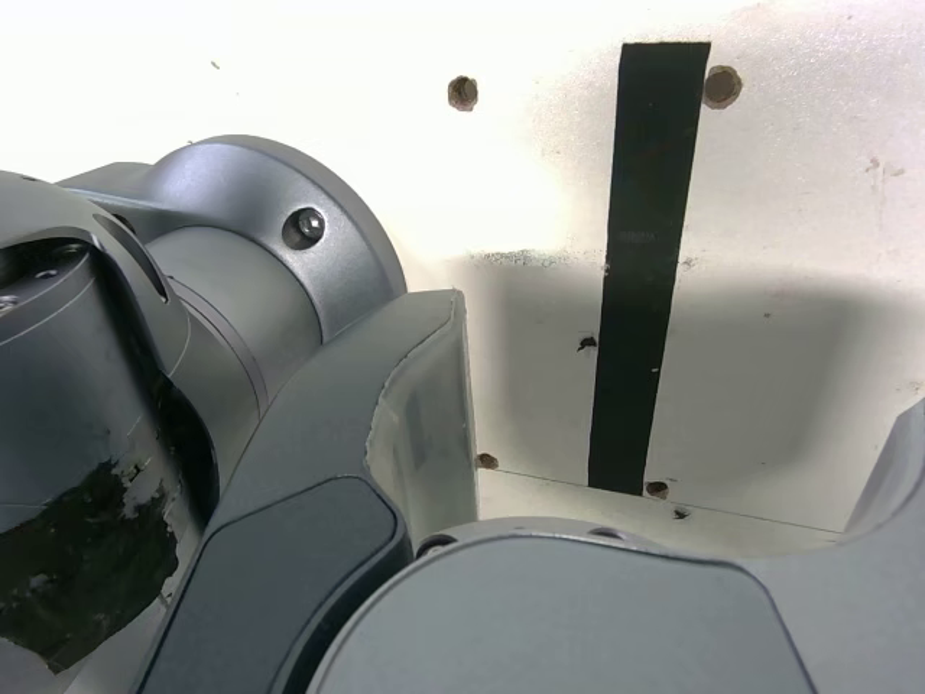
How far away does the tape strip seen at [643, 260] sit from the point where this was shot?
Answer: Estimated at 16.2cm.
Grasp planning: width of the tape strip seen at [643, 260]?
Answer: Something like 2.0cm.
